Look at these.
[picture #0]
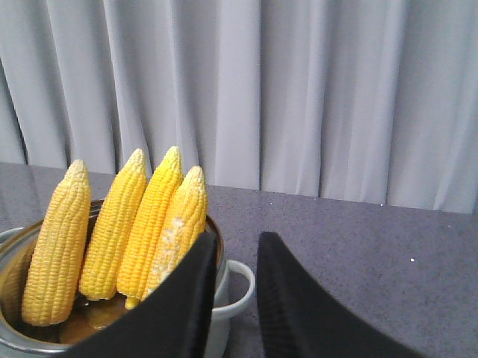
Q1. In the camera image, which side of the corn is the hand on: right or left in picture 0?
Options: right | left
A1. right

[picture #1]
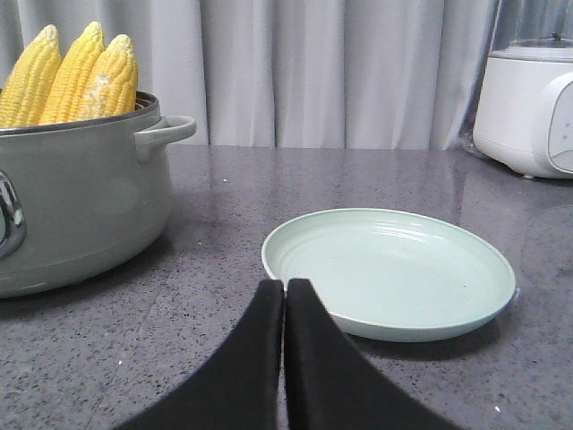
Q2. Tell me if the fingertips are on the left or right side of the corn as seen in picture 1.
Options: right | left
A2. right

